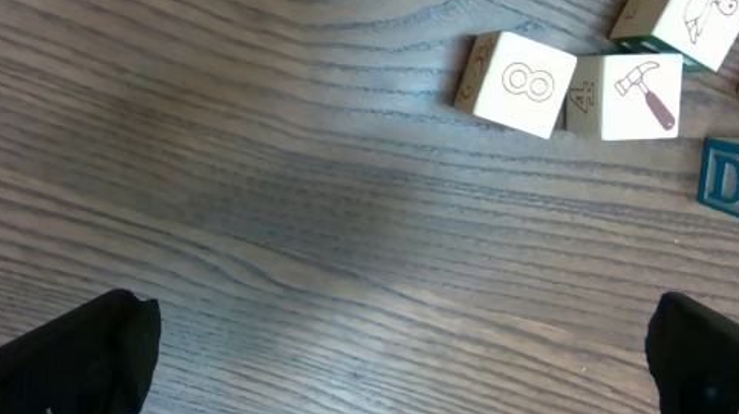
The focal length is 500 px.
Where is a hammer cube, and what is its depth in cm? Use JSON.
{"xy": [623, 95], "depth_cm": 17.3}
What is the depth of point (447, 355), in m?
0.213
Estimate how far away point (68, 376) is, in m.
0.073
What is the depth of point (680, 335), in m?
0.083
